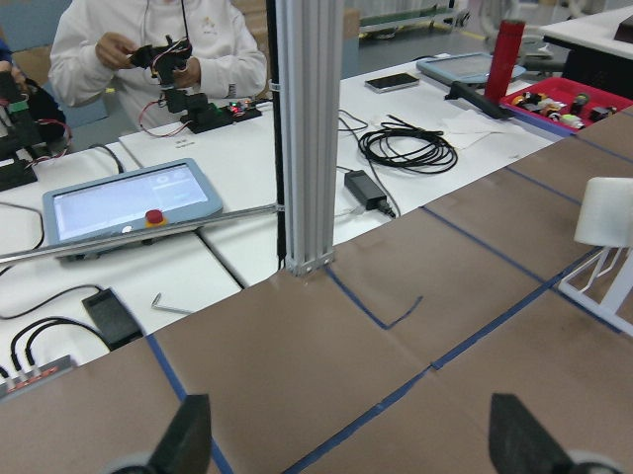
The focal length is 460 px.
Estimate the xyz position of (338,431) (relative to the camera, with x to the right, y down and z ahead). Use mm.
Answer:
(18, 196, 460)

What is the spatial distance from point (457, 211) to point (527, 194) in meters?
0.137

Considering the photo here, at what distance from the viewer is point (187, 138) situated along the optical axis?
1.002 m

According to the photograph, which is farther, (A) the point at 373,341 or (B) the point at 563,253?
(B) the point at 563,253

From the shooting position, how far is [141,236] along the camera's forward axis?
71.7 centimetres

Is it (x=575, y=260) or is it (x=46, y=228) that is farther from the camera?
(x=46, y=228)

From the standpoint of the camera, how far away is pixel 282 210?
1.985ft

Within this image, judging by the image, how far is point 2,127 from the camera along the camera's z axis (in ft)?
3.024

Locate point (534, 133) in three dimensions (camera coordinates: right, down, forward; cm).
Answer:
(48.9, -23.5, 104.4)

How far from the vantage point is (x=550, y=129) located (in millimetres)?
1038

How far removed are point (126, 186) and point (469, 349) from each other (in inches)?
25.15

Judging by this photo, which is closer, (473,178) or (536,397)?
(536,397)

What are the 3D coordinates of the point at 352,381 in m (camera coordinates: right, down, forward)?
(0.035, 0.159, 0.500)

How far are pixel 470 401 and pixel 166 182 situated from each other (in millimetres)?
625

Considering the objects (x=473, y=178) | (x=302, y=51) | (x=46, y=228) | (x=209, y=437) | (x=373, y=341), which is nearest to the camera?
(x=209, y=437)

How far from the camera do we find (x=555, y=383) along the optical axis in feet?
1.646

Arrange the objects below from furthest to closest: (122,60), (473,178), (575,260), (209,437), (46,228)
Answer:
(122,60) > (473,178) > (46,228) > (575,260) > (209,437)

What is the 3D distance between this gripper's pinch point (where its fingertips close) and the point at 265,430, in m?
0.336

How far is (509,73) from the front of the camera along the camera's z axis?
109.8cm

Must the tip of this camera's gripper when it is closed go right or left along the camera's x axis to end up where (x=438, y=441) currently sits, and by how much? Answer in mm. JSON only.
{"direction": "right", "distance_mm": 105}

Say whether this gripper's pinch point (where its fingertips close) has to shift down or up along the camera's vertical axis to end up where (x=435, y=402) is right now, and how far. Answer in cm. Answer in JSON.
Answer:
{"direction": "down", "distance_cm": 11.7}

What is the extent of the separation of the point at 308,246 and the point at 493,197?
0.334m

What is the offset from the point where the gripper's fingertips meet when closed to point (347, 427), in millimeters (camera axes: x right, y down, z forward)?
(16, 135, 303)

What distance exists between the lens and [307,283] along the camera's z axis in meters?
0.599

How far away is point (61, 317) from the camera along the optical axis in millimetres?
615

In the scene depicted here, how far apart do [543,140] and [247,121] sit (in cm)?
66.9

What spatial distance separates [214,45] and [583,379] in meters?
1.183
